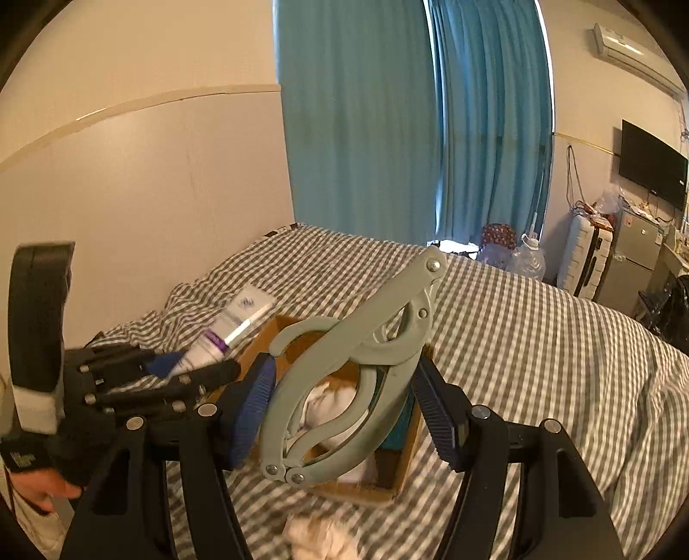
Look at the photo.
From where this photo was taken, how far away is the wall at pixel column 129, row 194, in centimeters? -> 42.6cm.
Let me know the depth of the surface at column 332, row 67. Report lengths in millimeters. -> 798mm.
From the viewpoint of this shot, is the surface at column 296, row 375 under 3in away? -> No.
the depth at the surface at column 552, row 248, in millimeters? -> 1610mm.
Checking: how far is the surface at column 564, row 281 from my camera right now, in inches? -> 52.7in.
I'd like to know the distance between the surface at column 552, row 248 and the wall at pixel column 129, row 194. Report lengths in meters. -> 2.443m.
